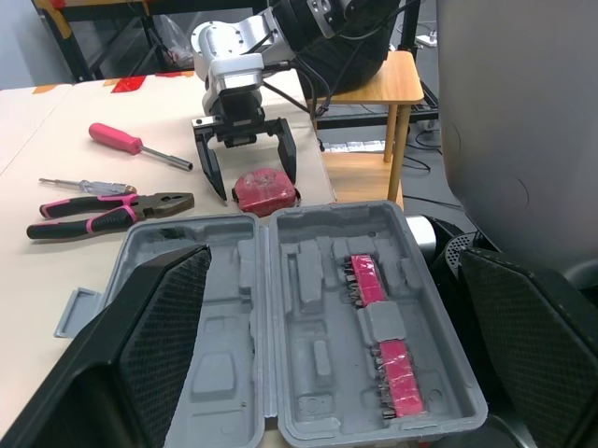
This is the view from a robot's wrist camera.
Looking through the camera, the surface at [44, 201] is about 0.387 metres away.
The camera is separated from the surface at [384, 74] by 1.038 metres.
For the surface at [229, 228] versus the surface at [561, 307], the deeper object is the surface at [229, 228].
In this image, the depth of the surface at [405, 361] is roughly 0.231 metres.
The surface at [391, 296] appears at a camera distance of 0.273 metres.
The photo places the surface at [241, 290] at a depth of 0.278 metres.
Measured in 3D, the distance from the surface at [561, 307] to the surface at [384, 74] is 1.082 metres.
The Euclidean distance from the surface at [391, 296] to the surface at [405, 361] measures 0.053 metres.
